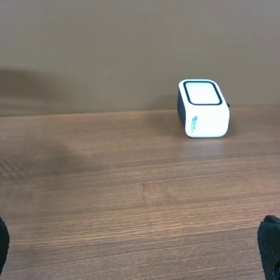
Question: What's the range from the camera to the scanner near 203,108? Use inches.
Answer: 19.7

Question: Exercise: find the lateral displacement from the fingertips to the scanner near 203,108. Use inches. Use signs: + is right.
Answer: 5.4

